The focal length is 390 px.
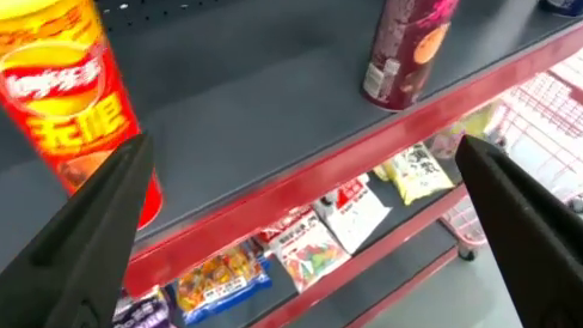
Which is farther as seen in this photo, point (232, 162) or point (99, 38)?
point (232, 162)

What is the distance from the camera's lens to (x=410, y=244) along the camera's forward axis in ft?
4.09

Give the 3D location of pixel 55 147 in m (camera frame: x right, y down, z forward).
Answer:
(-0.144, -0.010, 0.235)

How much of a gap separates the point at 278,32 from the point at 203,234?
297mm

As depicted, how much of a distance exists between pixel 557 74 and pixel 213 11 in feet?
2.37

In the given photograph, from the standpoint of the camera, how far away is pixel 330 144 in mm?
394

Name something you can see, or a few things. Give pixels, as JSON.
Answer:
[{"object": "pink wire cart", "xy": [578, 98]}]

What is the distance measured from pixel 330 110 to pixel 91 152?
0.25 metres

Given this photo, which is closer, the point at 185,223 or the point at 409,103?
the point at 185,223

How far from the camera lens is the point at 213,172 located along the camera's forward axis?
36.3 cm

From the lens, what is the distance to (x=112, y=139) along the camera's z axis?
0.817 feet

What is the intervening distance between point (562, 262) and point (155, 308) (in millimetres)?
683

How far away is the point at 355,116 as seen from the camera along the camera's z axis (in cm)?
42.2

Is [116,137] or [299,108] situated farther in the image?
[299,108]

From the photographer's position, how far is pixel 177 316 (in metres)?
0.66

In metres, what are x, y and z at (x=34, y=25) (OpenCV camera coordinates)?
(-0.120, -0.065, 0.179)

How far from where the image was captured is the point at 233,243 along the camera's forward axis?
1.180ft

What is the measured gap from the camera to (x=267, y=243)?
0.74m
